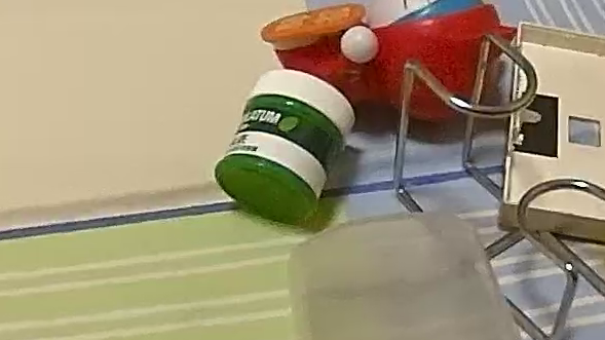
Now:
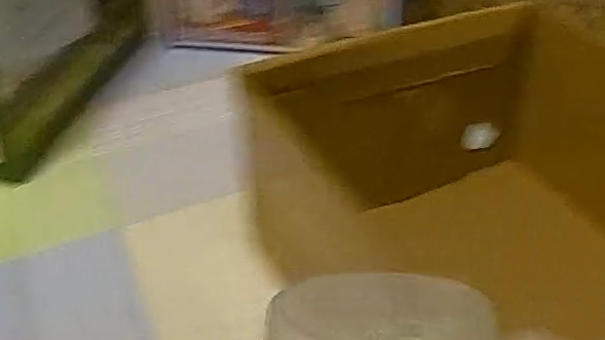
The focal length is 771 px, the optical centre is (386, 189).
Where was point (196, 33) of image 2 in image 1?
out of view
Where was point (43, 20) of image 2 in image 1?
out of view
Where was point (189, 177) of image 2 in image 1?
out of view
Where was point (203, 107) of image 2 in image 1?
out of view
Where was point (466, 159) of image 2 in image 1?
out of view
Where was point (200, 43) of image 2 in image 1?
out of view
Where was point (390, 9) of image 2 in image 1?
out of view
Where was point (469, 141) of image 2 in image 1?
out of view
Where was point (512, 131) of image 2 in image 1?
out of view
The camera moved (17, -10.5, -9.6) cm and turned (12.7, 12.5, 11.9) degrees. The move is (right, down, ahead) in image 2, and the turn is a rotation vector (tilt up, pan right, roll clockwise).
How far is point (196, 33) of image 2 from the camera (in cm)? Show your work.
Same point in image 1: out of view, so can't triangulate
Depth by eye ≈ 70.1 cm
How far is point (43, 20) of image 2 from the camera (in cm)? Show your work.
Same point in image 1: out of view, so can't triangulate
Depth by eye ≈ 53.2 cm
